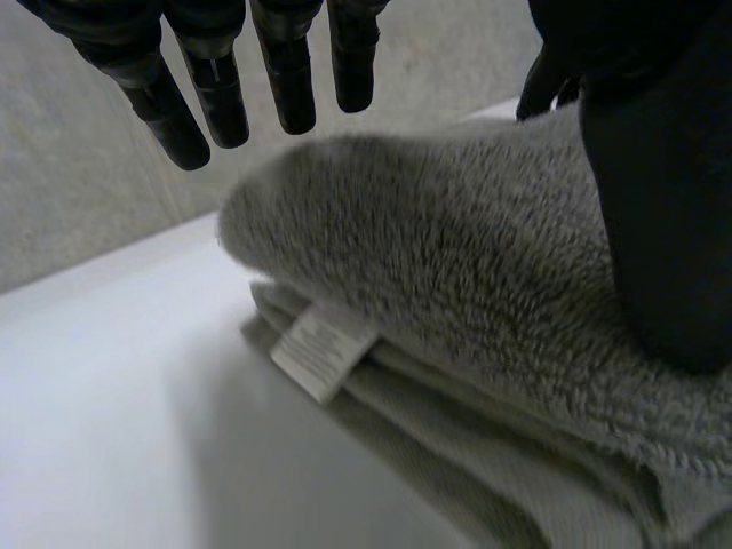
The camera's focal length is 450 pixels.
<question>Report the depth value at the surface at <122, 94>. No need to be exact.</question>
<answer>0.52 meters</answer>
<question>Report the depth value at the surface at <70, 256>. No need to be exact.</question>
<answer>0.52 meters</answer>
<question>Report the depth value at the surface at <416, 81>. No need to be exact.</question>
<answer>0.72 meters</answer>
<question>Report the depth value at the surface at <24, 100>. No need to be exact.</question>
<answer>0.47 meters</answer>
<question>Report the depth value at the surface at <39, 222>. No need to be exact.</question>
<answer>0.50 meters</answer>
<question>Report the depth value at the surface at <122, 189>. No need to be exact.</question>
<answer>0.54 meters</answer>
